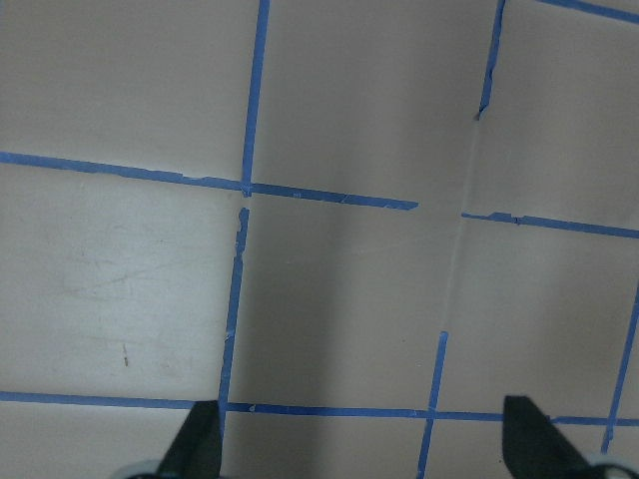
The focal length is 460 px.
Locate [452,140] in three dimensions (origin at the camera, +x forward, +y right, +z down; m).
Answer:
(0.502, 0.141, -0.110)

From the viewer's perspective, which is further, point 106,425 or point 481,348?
point 481,348

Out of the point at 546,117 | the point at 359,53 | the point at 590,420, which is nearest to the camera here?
the point at 359,53

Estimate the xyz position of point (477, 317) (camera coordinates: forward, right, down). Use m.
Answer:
(0.538, 0.180, 0.089)

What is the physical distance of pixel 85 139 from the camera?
0.444m

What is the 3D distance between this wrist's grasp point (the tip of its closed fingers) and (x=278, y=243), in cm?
33.8

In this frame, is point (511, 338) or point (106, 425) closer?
point (106, 425)

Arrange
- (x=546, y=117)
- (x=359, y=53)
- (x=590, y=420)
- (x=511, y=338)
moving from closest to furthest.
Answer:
(x=359, y=53)
(x=546, y=117)
(x=511, y=338)
(x=590, y=420)

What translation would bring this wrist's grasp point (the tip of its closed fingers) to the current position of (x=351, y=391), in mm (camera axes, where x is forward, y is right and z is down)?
(366, 21, 113)

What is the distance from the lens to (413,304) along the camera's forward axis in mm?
523

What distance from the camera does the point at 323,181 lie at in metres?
0.486

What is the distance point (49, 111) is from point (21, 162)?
0.055 meters

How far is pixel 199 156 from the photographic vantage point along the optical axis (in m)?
0.463

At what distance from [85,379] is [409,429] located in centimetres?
36.2

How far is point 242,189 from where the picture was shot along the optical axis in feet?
1.555

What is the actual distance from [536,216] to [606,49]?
0.199 meters

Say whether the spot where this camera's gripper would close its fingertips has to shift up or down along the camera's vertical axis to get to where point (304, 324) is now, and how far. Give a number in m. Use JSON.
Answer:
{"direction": "down", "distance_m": 0.034}

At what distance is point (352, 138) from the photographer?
1.588 ft

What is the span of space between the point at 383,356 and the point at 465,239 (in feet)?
0.532

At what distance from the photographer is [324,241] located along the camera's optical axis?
49.6 cm

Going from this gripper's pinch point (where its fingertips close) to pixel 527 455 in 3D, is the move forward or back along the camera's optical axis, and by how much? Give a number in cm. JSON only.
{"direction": "back", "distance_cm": 3.3}

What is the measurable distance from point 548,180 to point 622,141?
10.1cm

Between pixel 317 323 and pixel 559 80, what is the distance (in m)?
0.380

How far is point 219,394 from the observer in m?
0.502

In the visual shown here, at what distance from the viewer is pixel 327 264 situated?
0.500 meters

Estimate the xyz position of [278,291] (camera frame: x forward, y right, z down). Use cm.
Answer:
(49.5, -4.7, 5.4)
